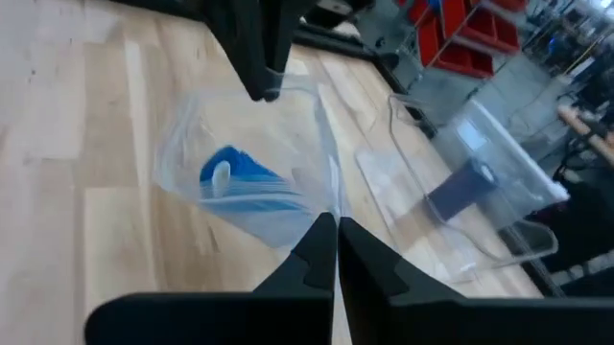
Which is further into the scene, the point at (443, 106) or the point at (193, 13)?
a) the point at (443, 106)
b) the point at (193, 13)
a
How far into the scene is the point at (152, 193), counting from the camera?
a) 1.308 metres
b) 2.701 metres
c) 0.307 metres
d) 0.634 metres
c
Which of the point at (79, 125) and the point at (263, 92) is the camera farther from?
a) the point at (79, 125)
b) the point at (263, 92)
a
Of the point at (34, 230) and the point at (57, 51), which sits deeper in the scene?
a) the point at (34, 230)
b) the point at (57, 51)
b
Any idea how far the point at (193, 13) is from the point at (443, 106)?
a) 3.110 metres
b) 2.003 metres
a
